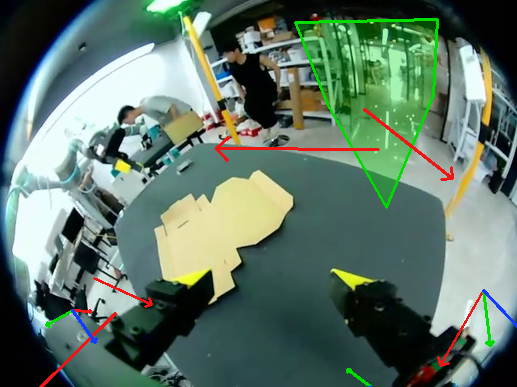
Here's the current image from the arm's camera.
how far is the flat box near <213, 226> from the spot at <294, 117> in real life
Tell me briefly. Around 2339 mm.
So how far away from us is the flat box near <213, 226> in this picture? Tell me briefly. It's about 428 mm away.
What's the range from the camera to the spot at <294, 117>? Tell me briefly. Maybe 2247 mm.
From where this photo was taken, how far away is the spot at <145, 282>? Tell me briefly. Estimated at 354 mm.
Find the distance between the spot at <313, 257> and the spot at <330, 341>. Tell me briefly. ~172 mm
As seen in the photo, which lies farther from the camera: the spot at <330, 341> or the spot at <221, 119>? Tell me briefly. The more distant is the spot at <221, 119>.
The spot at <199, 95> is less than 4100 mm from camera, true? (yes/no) Yes
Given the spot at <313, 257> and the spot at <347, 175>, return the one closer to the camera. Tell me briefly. Pretty sure it's the spot at <313, 257>.
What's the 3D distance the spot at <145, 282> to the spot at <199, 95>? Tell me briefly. roughly 3723 mm
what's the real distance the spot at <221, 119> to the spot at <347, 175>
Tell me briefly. ~3635 mm
